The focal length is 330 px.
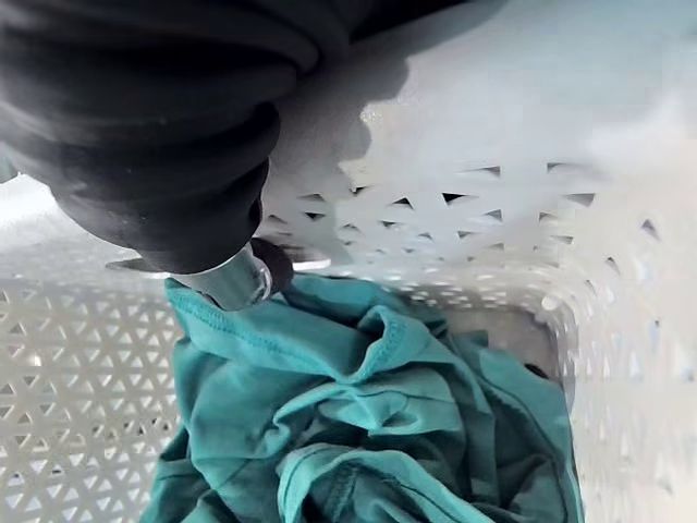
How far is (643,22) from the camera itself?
3.4 centimetres

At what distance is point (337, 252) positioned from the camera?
0.373ft

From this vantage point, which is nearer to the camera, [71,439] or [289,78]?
[289,78]

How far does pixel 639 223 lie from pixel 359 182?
0.06m

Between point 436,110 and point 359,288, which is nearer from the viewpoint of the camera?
point 436,110

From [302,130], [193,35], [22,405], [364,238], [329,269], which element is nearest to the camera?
[193,35]

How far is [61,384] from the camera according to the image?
0.605ft

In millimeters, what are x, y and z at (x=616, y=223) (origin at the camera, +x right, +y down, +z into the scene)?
(61, -11, 72)

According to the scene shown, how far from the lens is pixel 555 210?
7.5 cm

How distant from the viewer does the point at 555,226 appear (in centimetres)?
8.2

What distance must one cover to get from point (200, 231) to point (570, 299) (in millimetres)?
131

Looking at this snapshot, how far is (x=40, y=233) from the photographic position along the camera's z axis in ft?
0.35

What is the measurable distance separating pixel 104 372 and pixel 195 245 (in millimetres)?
192

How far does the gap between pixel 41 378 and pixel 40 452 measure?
0.04 meters

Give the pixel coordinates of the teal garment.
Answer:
[358, 436]

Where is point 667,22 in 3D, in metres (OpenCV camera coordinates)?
(0.036, -0.027, 0.034)

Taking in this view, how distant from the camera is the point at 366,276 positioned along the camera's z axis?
136 millimetres

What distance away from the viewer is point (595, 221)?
7.5cm
